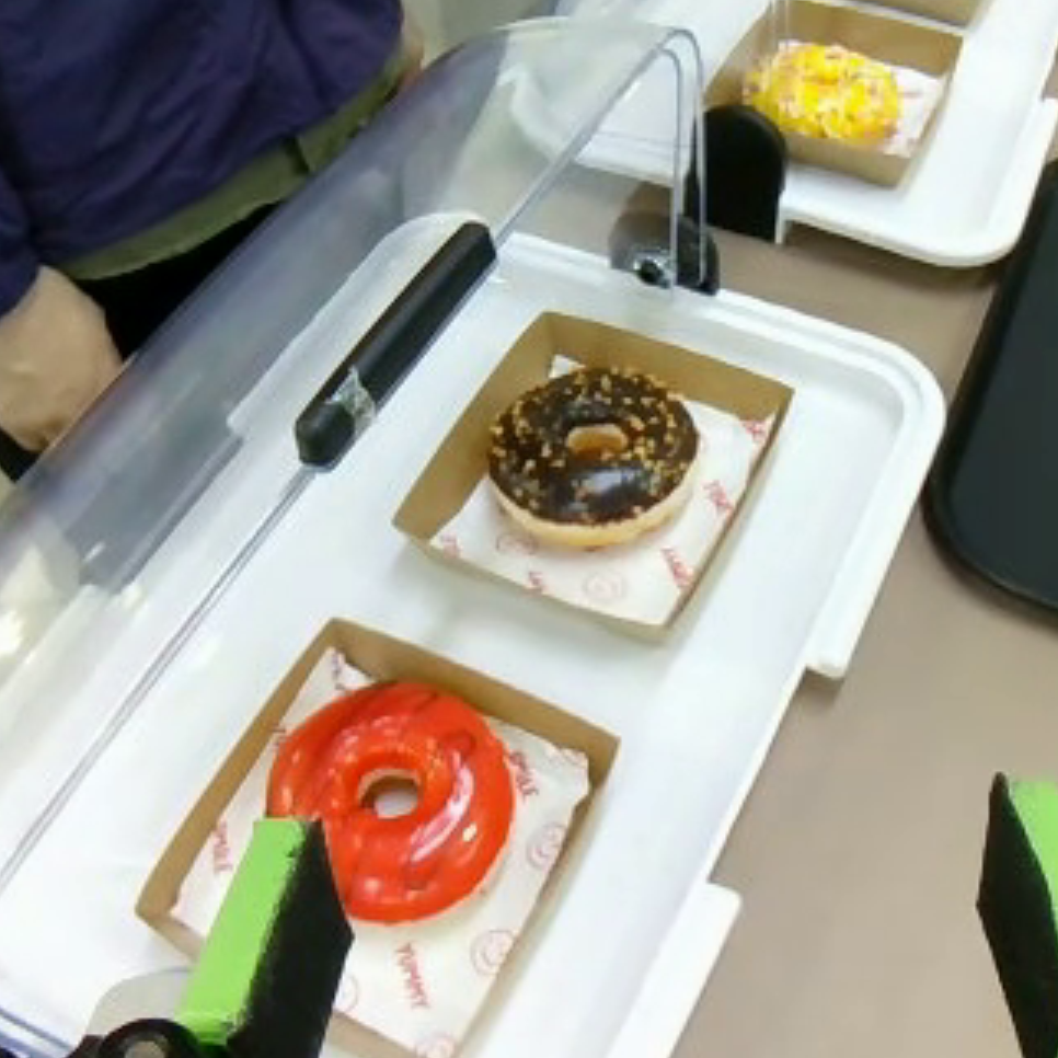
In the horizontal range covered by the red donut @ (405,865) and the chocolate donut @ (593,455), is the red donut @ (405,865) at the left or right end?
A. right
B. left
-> B. left
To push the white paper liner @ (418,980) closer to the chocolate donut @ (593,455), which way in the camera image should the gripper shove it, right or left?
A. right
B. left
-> A. right
